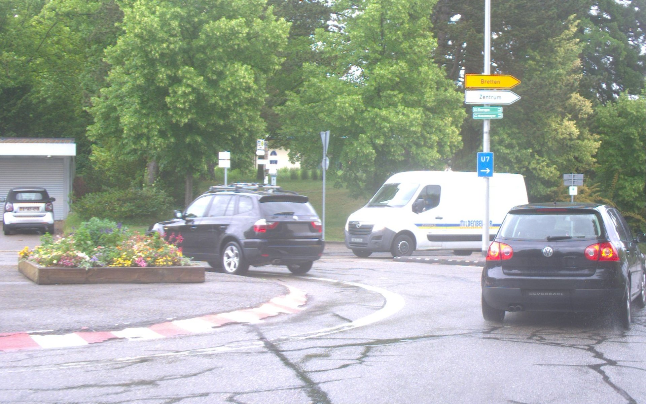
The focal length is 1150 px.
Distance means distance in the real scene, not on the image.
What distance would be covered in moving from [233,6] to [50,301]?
2437 centimetres

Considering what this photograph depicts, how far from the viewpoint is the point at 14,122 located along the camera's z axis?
60.0 meters

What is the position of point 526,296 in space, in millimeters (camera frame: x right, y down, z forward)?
(2304, 1095, 12930)

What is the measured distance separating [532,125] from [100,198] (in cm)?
1746

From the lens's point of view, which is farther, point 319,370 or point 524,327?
point 524,327

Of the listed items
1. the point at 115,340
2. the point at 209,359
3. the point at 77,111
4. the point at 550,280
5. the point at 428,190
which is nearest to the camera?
the point at 209,359

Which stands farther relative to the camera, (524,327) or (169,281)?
(169,281)

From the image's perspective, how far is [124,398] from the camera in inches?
345

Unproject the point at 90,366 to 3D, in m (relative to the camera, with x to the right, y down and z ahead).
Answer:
(-2.07, 1.51, 10.39)

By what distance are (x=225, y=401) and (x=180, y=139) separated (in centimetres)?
2803

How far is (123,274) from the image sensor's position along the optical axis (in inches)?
679

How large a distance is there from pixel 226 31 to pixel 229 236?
14921mm

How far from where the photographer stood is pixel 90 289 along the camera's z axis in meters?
16.3

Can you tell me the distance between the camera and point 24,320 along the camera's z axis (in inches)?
491

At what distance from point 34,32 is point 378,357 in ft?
180

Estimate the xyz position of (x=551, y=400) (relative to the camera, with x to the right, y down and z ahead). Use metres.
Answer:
(1.74, 1.52, 8.70)

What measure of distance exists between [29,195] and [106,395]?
30.4 m

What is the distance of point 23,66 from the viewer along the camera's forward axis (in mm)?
70015

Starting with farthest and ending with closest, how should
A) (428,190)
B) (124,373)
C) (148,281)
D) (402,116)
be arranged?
(402,116), (428,190), (148,281), (124,373)

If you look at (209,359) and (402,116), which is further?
(402,116)

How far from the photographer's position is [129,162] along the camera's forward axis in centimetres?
4744

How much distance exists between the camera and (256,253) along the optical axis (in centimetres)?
2141

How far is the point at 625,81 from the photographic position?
61.3 meters
